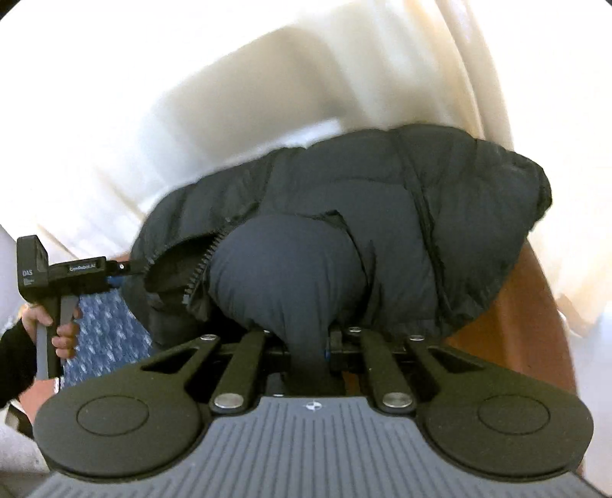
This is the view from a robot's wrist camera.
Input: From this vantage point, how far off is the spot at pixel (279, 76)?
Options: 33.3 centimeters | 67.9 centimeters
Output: 33.3 centimeters
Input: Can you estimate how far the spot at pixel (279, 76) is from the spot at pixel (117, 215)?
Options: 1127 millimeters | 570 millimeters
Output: 570 millimeters
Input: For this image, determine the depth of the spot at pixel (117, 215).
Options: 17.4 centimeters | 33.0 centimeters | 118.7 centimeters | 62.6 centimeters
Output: 62.6 centimeters
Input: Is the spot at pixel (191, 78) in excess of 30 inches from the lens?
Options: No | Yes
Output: No
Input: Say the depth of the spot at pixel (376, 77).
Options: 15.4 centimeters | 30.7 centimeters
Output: 30.7 centimeters
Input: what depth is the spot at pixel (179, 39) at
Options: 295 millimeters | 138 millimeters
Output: 295 millimeters
